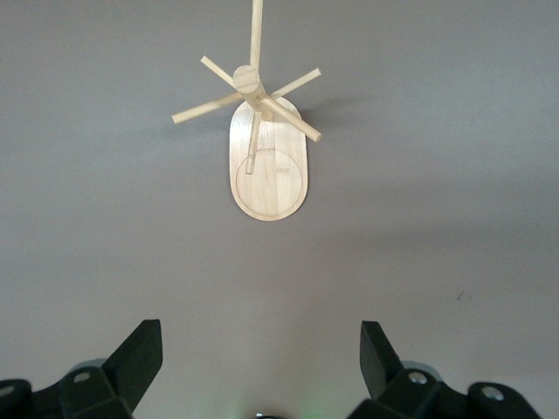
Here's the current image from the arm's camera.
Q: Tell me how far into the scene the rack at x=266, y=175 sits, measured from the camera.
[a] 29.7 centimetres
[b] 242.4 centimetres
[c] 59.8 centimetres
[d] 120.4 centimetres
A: [c]
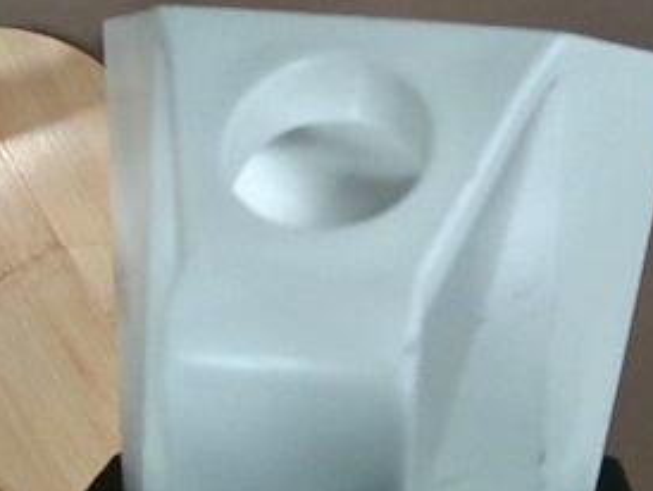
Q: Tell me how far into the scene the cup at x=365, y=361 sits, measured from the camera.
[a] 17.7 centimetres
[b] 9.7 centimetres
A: [b]
